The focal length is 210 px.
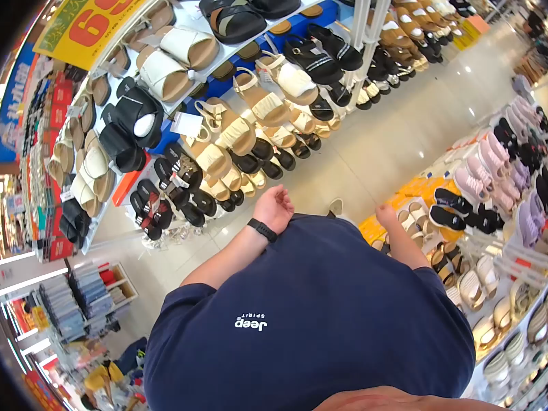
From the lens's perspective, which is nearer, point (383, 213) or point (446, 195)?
point (383, 213)

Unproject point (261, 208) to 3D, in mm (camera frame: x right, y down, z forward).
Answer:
(-26, 6, 447)

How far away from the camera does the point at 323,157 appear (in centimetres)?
159.1

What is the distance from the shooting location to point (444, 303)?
0.204m

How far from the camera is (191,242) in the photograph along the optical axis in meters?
1.916

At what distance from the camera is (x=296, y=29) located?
0.513 metres

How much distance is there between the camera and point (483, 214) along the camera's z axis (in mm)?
727

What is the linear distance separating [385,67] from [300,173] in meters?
1.035

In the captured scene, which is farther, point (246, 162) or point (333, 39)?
point (246, 162)

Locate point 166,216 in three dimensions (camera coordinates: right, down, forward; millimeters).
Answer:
(-414, 39, 737)

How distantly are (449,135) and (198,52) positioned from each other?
1.956m

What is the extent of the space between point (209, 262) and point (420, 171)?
1.670 meters

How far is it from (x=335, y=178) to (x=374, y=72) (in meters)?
0.885

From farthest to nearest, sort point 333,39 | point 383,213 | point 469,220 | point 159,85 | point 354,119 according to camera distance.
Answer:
1. point 354,119
2. point 469,220
3. point 383,213
4. point 333,39
5. point 159,85

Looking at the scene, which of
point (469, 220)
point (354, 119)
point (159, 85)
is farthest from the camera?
point (354, 119)

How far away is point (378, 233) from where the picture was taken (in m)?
1.133

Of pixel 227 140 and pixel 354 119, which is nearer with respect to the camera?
pixel 227 140

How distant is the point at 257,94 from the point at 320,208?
1.163 meters

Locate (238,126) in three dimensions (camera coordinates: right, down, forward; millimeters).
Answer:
(-113, -244, 613)

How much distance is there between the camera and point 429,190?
1.002 metres

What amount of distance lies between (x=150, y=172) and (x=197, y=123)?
535 millimetres

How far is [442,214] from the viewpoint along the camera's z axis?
900 millimetres

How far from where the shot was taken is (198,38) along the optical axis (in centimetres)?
28.5
